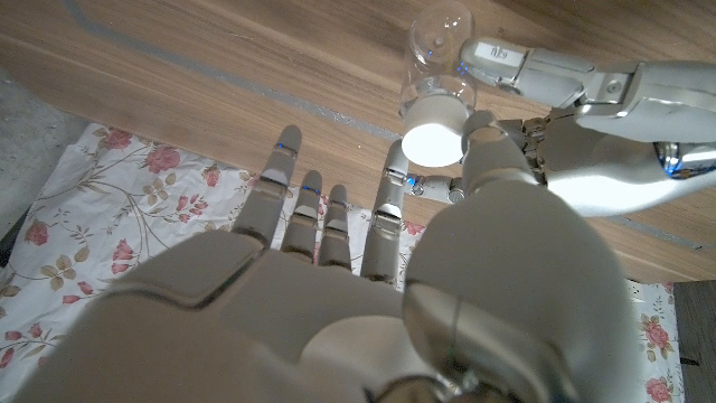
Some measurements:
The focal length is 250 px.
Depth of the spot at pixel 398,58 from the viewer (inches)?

Close to 10.1 in.

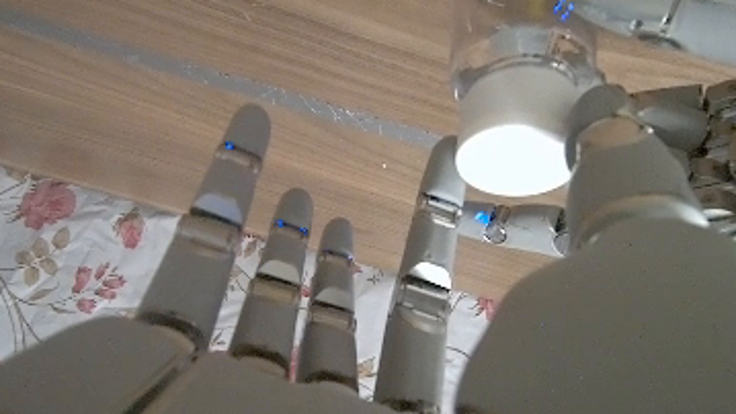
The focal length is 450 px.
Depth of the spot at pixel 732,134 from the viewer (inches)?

Close to 7.0 in.

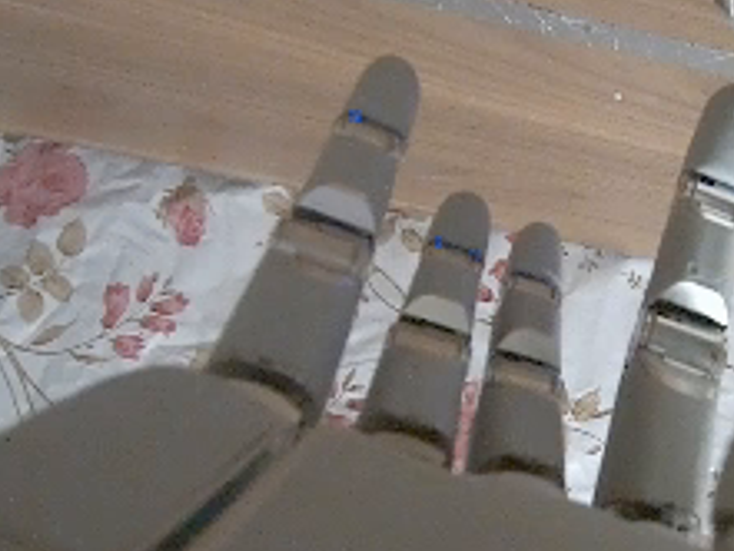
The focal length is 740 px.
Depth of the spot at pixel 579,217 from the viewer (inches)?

Close to 21.1 in.

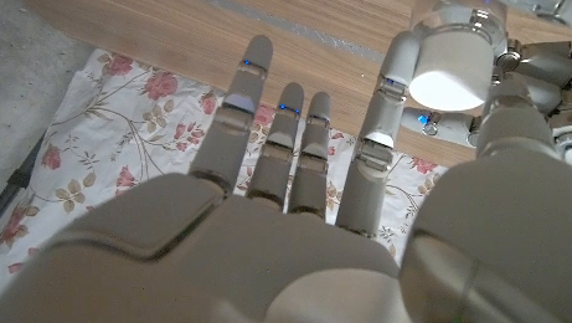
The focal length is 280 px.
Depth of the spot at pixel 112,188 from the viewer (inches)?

Close to 22.2 in.

